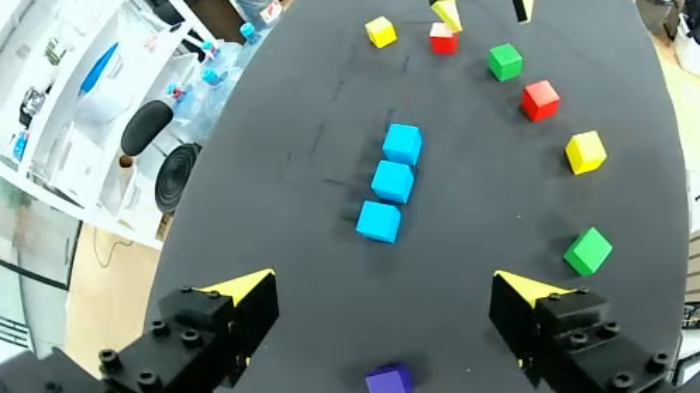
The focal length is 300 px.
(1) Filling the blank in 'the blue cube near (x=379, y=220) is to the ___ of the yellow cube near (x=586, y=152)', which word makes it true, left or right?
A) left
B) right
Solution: A)
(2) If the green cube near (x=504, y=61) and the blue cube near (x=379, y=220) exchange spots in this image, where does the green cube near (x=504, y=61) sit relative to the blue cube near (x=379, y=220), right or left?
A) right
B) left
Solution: B)
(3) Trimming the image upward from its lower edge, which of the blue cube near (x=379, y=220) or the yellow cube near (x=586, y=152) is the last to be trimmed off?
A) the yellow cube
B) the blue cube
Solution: A)
